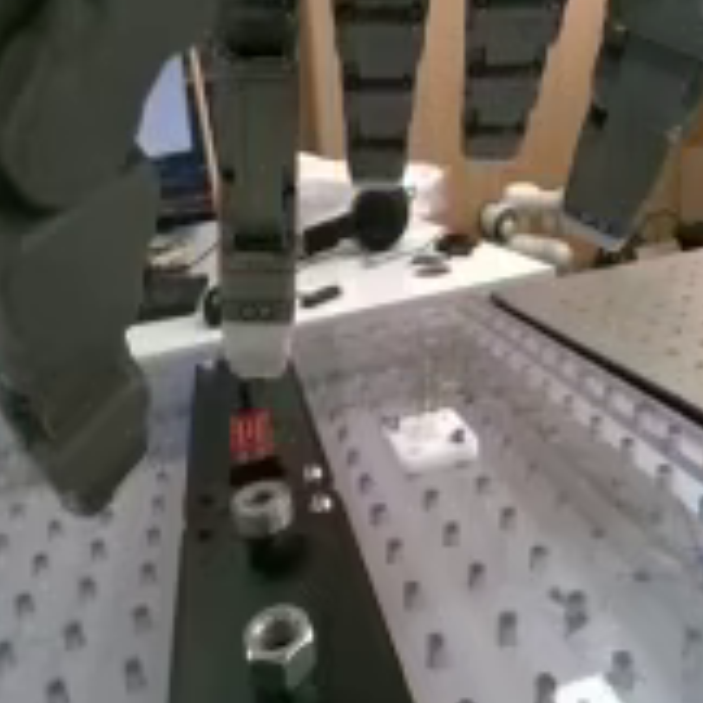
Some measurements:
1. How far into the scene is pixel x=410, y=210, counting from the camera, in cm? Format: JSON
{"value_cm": 112.4}
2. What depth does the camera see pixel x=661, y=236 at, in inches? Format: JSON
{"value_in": 126.7}
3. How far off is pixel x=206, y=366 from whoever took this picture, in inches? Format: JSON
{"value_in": 16.9}
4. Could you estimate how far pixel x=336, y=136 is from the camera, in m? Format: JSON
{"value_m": 2.637}
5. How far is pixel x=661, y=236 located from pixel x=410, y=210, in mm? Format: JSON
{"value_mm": 2622}
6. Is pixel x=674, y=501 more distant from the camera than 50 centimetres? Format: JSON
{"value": false}
